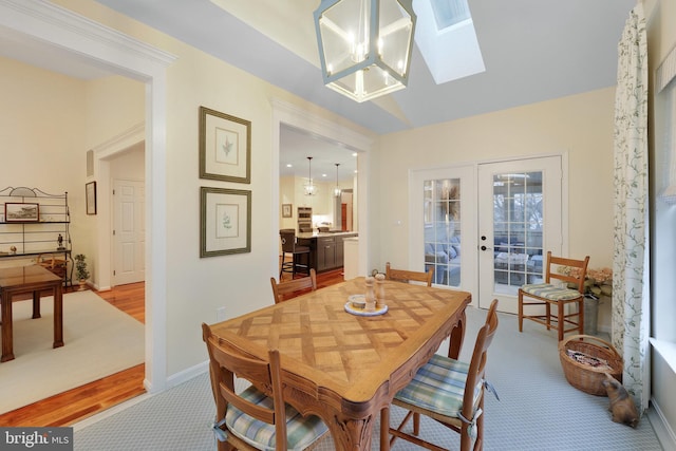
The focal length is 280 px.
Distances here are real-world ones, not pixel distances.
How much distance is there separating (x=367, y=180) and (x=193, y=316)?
314cm

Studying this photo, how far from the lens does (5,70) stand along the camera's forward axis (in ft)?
15.0

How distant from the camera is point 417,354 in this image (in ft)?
3.81

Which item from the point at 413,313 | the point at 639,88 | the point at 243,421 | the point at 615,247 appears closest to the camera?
the point at 243,421

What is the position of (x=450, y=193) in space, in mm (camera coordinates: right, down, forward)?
(1651, -465, 4152)

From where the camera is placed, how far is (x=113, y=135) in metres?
4.52

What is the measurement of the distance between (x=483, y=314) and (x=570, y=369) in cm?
161

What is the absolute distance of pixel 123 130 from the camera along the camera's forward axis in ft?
14.0

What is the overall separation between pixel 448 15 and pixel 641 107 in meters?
2.30

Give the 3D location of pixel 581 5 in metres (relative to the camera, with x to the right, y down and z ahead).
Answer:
(2.14, -1.93, 2.49)

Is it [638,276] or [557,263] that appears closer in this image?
[638,276]

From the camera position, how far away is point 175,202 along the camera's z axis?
2.21 metres

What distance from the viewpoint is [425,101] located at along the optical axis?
12.5 feet

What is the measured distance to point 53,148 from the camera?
5.11 meters

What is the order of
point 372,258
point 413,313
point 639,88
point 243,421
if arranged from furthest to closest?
point 372,258 → point 639,88 → point 413,313 → point 243,421

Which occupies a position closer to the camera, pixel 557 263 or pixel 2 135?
pixel 557 263

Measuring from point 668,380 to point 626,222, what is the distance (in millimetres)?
971

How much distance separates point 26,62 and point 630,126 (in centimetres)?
795

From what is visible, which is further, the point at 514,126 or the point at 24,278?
the point at 514,126

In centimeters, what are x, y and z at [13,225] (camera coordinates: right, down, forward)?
(-557, 0, 486)

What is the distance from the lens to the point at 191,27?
2.08 metres

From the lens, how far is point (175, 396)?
206 cm

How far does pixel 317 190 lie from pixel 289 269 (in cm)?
453
